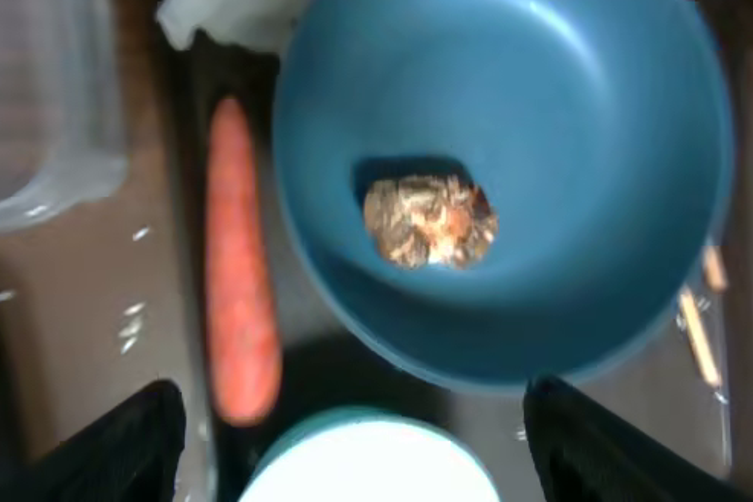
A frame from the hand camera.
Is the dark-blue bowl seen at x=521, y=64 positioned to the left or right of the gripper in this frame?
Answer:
right
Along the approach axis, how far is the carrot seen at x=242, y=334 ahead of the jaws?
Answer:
3.6 in
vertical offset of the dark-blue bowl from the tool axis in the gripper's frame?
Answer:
1.5 in up
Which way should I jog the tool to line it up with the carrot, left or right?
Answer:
left
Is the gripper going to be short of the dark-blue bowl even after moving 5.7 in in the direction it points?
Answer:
yes
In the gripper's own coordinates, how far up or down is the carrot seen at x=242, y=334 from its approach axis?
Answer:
2.2 in down
